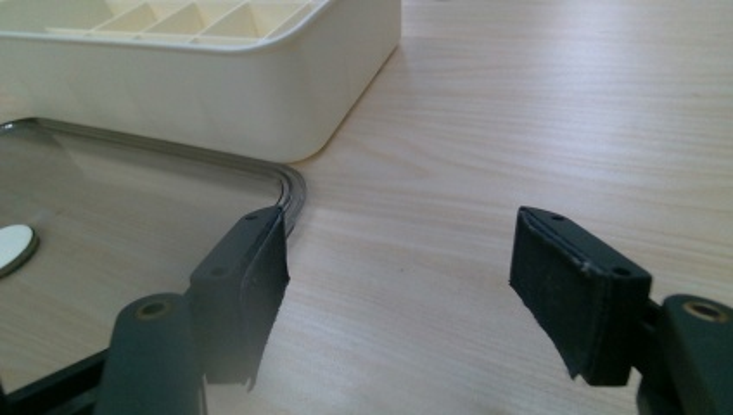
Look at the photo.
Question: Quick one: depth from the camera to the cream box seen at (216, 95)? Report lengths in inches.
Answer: 7.7 inches

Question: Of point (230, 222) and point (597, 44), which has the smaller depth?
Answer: Point (230, 222)

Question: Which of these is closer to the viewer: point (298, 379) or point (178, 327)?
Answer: Point (178, 327)

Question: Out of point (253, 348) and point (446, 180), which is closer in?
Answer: Point (253, 348)

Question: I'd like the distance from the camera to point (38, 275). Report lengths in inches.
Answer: 7.6 inches

